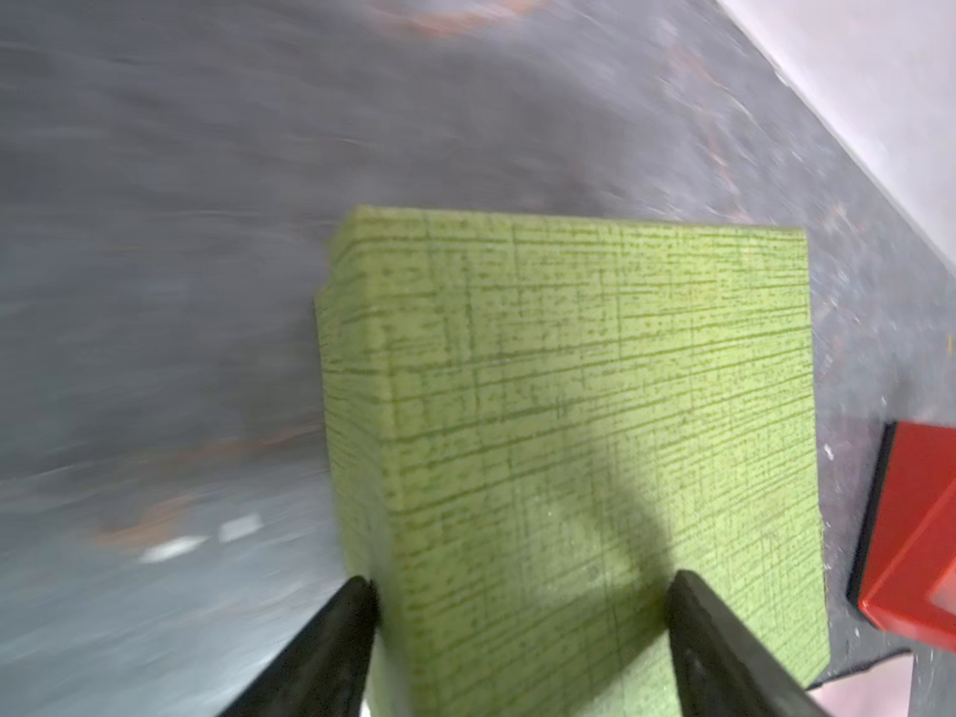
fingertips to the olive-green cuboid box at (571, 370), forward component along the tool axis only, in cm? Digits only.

1.0

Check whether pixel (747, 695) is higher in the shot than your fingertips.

no

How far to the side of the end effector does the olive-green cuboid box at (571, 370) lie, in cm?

right 1.0

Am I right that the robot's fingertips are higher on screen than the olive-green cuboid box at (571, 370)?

no

